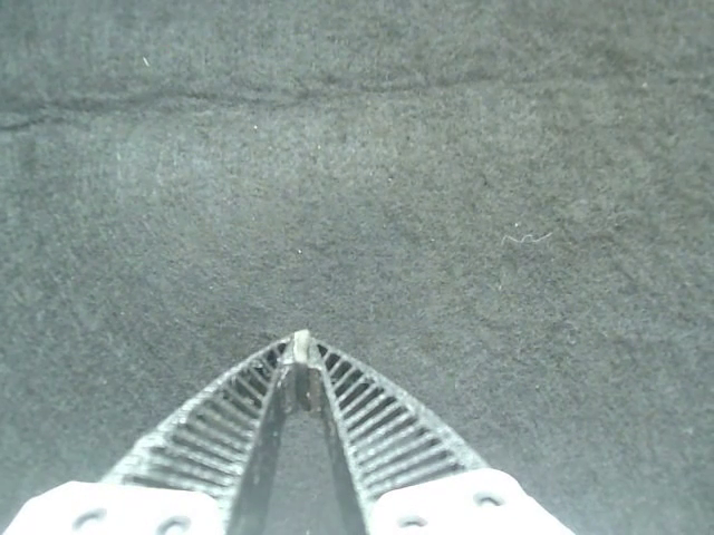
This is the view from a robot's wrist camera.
Looking through the camera, the spot at pixel (295,75) is about 17.2 cm away.
Looking through the camera, the spot at pixel (75,349) is about 15.6 cm away.
Looking through the camera, the spot at pixel (706,463) is about 14.3 cm away.
Looking through the camera, the spot at pixel (618,188) is about 15.9 cm away.
Looking through the camera, the spot at pixel (37,227) is about 16.5 cm away.
Looking through the camera, the spot at pixel (46,217) is about 16.6 cm away.
